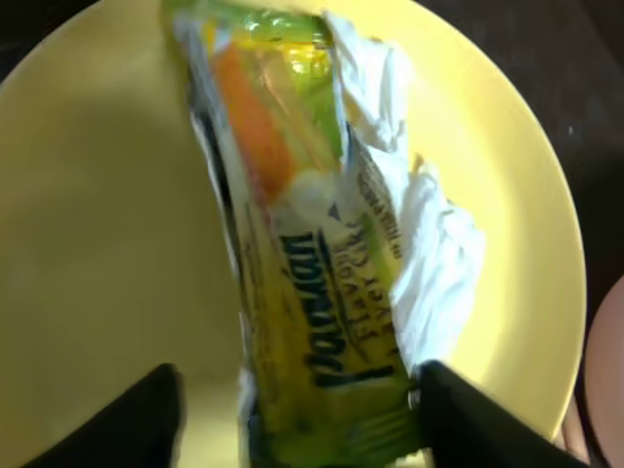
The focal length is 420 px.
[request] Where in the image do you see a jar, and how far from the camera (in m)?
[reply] There isn't a jar in this view.
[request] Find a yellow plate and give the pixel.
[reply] <70, 260>
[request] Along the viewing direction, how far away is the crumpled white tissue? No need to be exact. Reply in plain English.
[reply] Estimated at 0.11 m.
